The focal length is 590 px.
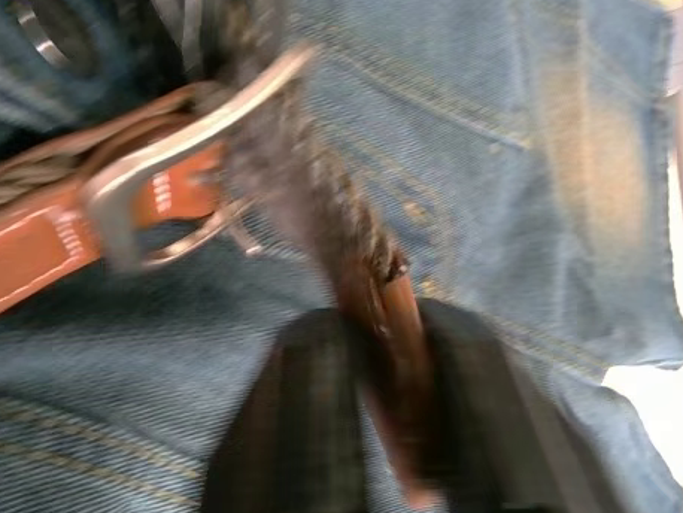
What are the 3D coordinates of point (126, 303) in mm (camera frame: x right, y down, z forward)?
(-46, 10, 125)

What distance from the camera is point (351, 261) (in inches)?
3.19

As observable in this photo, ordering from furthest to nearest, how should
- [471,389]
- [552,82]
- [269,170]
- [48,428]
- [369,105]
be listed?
[552,82], [369,105], [48,428], [269,170], [471,389]

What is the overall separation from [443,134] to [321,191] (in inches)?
6.33

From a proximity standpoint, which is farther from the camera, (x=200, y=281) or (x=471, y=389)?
(x=200, y=281)

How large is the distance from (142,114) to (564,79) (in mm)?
295

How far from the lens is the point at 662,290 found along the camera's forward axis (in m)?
0.427

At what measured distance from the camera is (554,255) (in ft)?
0.926

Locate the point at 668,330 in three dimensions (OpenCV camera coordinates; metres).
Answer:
(0.227, 0.051, 0.405)

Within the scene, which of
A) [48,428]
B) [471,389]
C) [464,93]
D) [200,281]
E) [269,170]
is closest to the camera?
[471,389]

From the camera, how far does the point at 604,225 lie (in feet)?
1.159

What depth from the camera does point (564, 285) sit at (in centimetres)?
28.2

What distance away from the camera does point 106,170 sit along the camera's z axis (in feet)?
0.269

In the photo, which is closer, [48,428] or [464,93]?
[48,428]

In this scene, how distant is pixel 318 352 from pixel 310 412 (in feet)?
0.035

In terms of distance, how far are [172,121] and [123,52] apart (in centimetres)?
3.6

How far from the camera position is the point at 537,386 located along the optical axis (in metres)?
0.071

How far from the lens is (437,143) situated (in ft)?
0.748

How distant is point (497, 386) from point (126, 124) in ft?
0.203

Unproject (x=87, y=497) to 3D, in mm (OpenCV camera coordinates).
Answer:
(-52, 49, 116)

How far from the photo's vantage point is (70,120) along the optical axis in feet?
0.345

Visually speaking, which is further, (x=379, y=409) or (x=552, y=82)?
(x=552, y=82)
